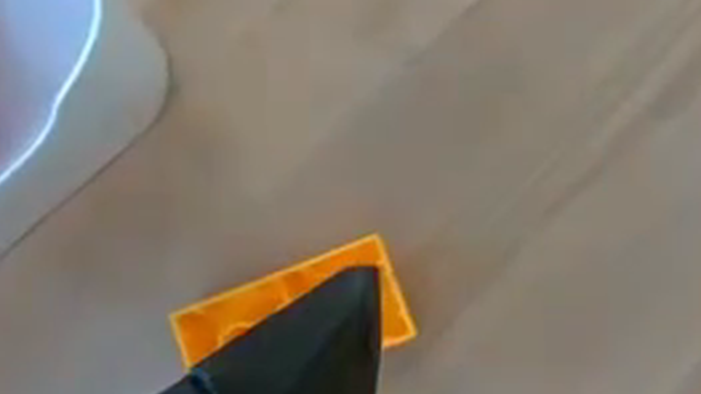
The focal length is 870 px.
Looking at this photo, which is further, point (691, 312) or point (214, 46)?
point (214, 46)

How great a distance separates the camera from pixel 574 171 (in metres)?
0.270

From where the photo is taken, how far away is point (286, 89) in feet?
0.929

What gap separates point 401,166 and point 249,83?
0.056 metres

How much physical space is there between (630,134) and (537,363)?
7.9cm

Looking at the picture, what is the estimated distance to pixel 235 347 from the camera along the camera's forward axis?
8.4 cm

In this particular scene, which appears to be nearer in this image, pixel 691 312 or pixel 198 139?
pixel 691 312

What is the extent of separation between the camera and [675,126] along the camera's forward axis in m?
0.268

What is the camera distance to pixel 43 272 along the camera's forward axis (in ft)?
0.944

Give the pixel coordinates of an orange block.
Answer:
(273, 291)

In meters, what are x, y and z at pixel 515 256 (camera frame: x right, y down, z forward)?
(0.053, 0.019, 0.271)

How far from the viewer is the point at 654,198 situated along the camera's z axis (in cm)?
26.7

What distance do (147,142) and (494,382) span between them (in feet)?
0.438

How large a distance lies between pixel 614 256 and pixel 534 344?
0.038 meters

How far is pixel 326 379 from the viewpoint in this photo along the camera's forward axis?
81 millimetres

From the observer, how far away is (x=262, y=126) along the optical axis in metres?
0.283

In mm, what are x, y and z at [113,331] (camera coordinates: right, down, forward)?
(-72, 41, 284)
